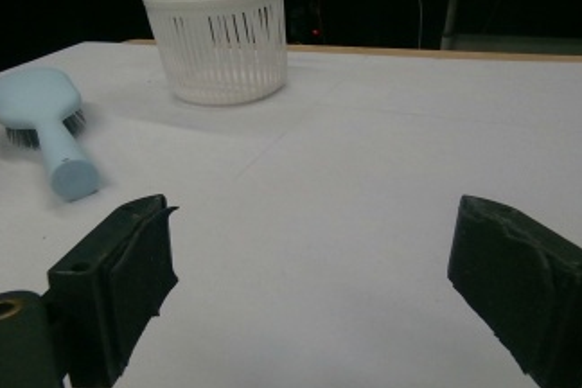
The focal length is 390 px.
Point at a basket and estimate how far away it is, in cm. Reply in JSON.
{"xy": [216, 47], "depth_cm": 33.6}
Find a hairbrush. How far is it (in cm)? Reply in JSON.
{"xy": [47, 128], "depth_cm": 29.6}
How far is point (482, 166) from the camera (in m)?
0.25
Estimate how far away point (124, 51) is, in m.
0.59
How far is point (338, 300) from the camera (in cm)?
17.6
